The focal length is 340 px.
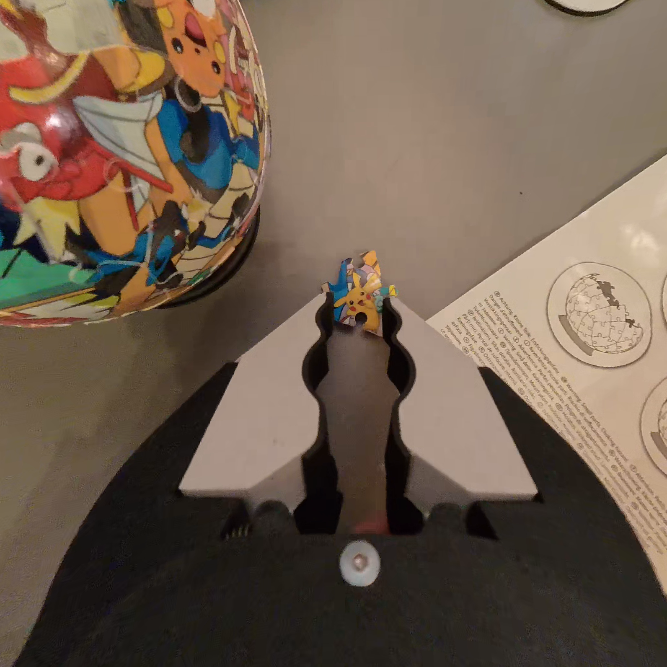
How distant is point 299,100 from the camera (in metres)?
0.18

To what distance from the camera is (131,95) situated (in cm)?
6.7

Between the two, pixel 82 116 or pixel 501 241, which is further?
pixel 501 241

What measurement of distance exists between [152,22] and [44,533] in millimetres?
186

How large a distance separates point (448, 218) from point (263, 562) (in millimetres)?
158

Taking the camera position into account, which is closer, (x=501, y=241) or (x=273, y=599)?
(x=273, y=599)

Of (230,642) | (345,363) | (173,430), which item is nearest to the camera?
(230,642)

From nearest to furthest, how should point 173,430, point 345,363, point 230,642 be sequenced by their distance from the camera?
point 230,642 < point 173,430 < point 345,363

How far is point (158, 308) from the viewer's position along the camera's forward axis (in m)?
0.16

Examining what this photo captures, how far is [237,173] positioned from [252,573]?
89 mm

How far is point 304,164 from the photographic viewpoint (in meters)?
0.17

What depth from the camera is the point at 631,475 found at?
13.8 cm

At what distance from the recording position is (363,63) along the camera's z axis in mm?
178

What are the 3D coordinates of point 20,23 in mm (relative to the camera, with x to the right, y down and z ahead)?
(-47, -48, 56)

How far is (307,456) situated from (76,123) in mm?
74

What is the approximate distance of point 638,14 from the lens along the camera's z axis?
172mm

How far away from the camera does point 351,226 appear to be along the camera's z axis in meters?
0.16

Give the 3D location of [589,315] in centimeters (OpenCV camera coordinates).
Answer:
(12.1, -0.9, 14.9)

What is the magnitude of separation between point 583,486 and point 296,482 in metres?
0.06

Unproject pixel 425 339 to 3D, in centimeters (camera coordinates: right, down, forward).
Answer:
(2.9, 0.2, 10.3)

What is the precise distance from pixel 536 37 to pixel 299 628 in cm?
26.4

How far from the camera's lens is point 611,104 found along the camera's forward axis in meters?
0.17
